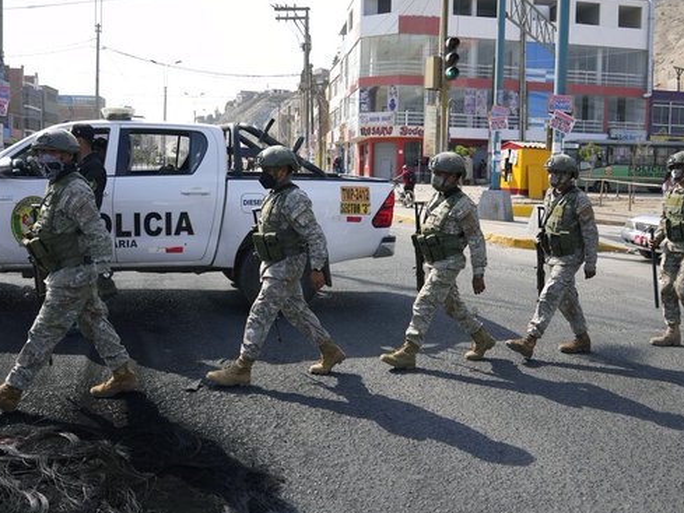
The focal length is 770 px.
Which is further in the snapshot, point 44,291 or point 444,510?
point 44,291

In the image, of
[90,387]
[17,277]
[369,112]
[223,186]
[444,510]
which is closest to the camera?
[444,510]

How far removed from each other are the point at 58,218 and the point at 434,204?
2836mm

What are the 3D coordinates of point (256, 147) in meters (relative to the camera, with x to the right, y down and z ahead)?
(-0.88, -1.13, 7.96)

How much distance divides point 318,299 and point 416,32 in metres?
42.8

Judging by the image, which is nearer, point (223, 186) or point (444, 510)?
point (444, 510)

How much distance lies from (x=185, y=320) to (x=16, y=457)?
3.40 m

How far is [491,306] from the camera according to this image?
8.57m

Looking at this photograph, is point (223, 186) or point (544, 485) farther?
point (223, 186)

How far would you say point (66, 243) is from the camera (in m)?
4.81

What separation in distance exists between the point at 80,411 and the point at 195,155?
345 cm

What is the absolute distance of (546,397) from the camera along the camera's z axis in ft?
17.3

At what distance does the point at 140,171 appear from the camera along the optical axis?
7.47m

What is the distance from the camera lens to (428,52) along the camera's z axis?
161ft

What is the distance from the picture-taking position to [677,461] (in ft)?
13.7

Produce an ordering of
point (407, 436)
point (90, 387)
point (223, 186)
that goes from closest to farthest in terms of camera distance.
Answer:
1. point (407, 436)
2. point (90, 387)
3. point (223, 186)

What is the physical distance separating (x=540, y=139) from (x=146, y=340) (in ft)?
157

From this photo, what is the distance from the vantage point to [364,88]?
49.5 metres

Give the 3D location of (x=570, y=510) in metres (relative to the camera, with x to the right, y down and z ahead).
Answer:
(1.04, 1.16, 3.55)

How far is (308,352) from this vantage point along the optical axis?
6.31 m

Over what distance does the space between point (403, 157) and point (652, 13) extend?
19941 mm

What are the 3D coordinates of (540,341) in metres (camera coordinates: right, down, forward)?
(1.79, 0.77, 6.99)

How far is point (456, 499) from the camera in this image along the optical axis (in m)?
3.64
